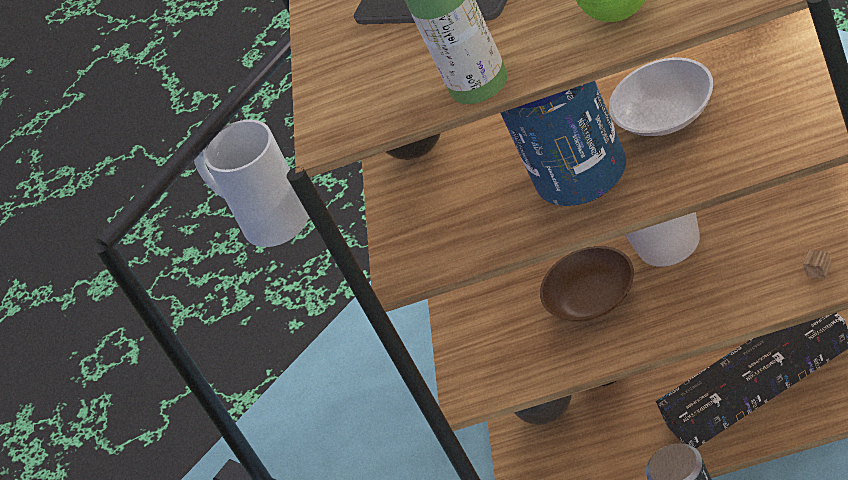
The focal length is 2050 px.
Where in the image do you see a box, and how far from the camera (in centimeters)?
[750, 378], 201.2 centimeters

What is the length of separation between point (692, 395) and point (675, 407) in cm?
2.1

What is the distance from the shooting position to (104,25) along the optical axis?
4240mm

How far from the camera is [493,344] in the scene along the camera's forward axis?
198.2 centimetres

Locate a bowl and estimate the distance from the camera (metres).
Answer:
(661, 96), 1.867 metres

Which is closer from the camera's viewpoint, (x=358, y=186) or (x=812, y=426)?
(x=812, y=426)

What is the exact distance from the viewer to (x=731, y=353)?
2.04 meters

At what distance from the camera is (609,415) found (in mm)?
2100

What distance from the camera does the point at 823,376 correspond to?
2033 millimetres

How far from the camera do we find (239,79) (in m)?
3.93

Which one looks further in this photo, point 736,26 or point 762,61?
point 762,61

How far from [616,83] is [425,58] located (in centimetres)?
24.0

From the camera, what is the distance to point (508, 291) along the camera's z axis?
2.02 meters

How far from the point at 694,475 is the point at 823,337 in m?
0.26

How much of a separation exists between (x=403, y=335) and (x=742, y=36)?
0.60 metres

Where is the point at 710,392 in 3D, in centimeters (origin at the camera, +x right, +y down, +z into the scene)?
(28.2, 15.0, 201.8)

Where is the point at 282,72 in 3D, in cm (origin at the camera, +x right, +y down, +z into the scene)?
(-26.9, -31.9, 389.7)

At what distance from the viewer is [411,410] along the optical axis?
2.22 metres

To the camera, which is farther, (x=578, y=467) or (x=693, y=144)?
(x=578, y=467)
